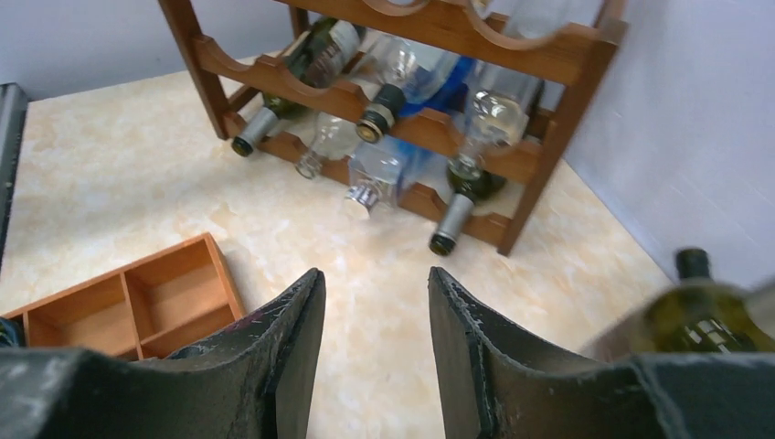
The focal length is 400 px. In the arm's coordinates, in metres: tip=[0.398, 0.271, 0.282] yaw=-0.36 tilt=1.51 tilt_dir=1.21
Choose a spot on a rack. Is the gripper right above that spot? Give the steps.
Rack: at (568, 57)
Spot straight below the gripper: (366, 418)
Offset right in the image ≈ 0.131 m
Offset up in the image ≈ 0.178 m
Image right, in the arm's axes = (cos(yaw), sin(yaw)) = (cos(-0.36), sin(-0.36)) = (0.936, -0.352)
Image up, in the arm's axes = (-sin(yaw), cos(yaw)) = (0.352, 0.936)
Move = offset right · image right + offset up · image up = 0.131 · (0.936, -0.352) + 0.178 · (0.352, 0.936) = (0.185, 0.120) m
Target = tip + move = (0.398, 0.271) + (0.185, 0.120) = (0.583, 0.391) m
Distance to move = √(0.185² + 0.120²) = 0.221 m
Lined up (within 0.02 m)? 0.221 ≥ 0.02, so no
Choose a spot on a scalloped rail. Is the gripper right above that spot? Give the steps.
Scalloped rail: at (426, 130)
Spot straight below the gripper: (366, 418)
Offset right in the image ≈ 0.050 m
Offset up in the image ≈ 0.226 m
Image right, in the arm's axes = (cos(yaw), sin(yaw)) = (cos(-0.36), sin(-0.36)) = (0.936, -0.352)
Image up, in the arm's axes = (-sin(yaw), cos(yaw)) = (0.352, 0.936)
Move = offset right · image right + offset up · image up = 0.050 · (0.936, -0.352) + 0.226 · (0.352, 0.936) = (0.126, 0.194) m
Target = tip + move = (0.398, 0.271) + (0.126, 0.194) = (0.524, 0.465) m
Distance to move = √(0.126² + 0.194²) = 0.231 m
Lined up (within 0.02 m)? 0.231 ≥ 0.02, so no
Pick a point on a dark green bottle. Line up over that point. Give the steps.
Dark green bottle: at (472, 189)
Spot straight below the gripper: (366, 418)
Offset right in the image ≈ 0.115 m
Offset up in the image ≈ 0.230 m
Image right, in the arm's axes = (cos(yaw), sin(yaw)) = (cos(-0.36), sin(-0.36)) = (0.936, -0.352)
Image up, in the arm's axes = (-sin(yaw), cos(yaw)) = (0.352, 0.936)
Move = offset right · image right + offset up · image up = 0.115 · (0.936, -0.352) + 0.230 · (0.352, 0.936) = (0.189, 0.175) m
Target = tip + move = (0.398, 0.271) + (0.189, 0.175) = (0.587, 0.446) m
Distance to move = √(0.189² + 0.175²) = 0.258 m
Lined up before moving (within 0.02 m)? 0.258 ≥ 0.02, so no
